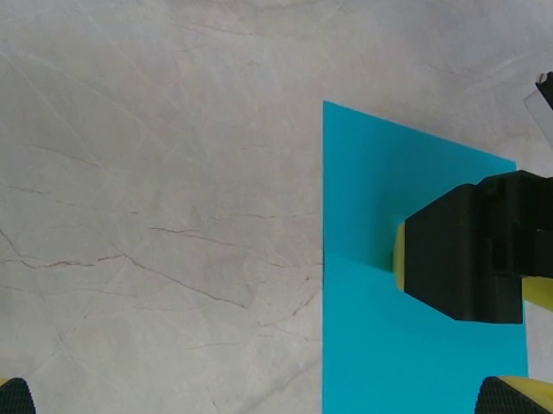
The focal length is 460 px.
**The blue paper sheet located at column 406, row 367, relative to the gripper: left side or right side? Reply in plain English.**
Relative to my fingers, the blue paper sheet is on my right.

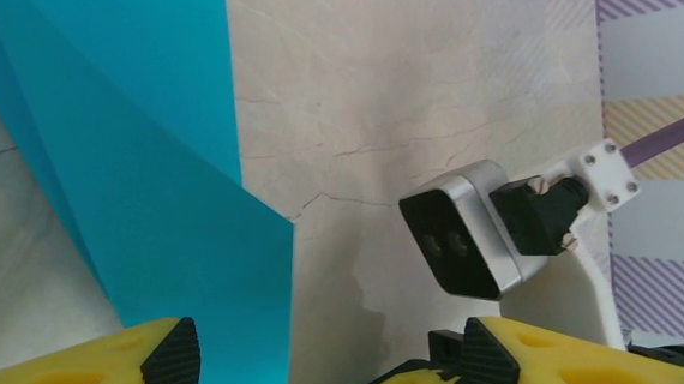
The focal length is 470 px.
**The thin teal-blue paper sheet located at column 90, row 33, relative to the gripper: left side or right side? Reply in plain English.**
Relative to my fingers, the thin teal-blue paper sheet is on my left.

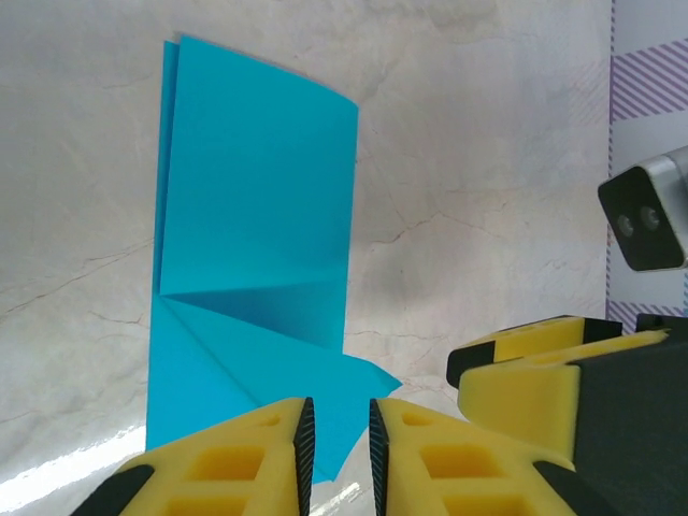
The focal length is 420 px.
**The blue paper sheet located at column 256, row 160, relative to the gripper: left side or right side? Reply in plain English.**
Relative to my fingers, the blue paper sheet is on my left.

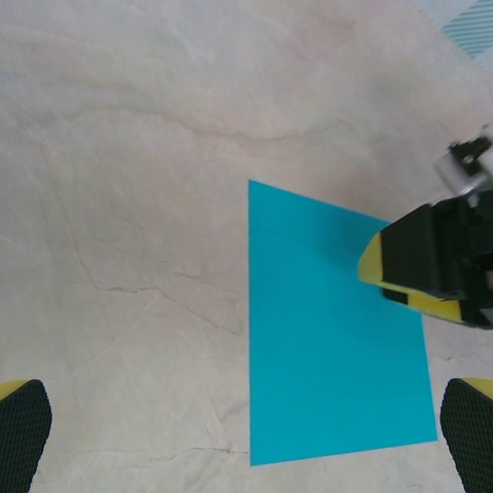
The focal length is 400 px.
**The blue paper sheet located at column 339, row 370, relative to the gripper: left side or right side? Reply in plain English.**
Relative to my fingers, the blue paper sheet is on my right.

